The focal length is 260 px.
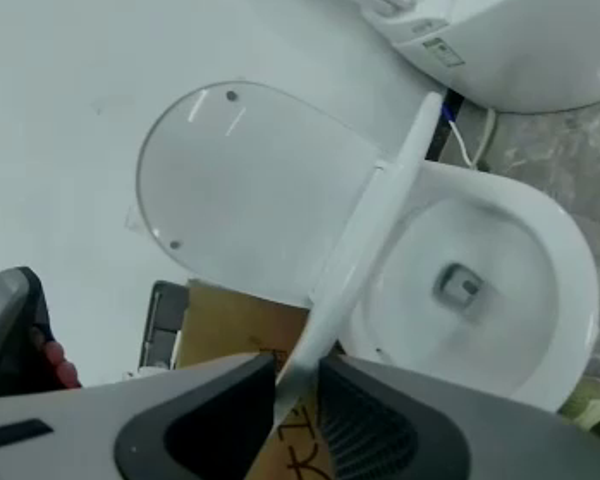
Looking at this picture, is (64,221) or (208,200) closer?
(208,200)

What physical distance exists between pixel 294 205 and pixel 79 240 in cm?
66.4

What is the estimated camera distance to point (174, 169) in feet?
1.28

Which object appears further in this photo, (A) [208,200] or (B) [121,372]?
(B) [121,372]

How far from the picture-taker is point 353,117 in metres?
0.72

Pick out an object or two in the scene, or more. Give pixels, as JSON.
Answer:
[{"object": "seat", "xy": [365, 243]}]

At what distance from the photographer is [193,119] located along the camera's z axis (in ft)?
1.21

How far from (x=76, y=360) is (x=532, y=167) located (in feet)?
5.29

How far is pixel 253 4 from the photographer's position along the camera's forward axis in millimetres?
538

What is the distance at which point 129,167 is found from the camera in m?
0.61

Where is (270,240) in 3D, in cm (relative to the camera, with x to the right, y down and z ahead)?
(-5.2, 0.0, 46.3)

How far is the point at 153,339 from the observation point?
580mm

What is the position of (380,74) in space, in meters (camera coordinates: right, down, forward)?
(0.248, -0.505, 0.692)

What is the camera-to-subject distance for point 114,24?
0.46m

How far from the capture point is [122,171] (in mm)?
607

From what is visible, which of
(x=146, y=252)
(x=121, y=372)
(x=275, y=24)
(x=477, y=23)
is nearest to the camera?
(x=477, y=23)

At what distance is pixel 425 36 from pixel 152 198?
675 millimetres

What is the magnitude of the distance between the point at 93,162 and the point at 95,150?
3.3 centimetres
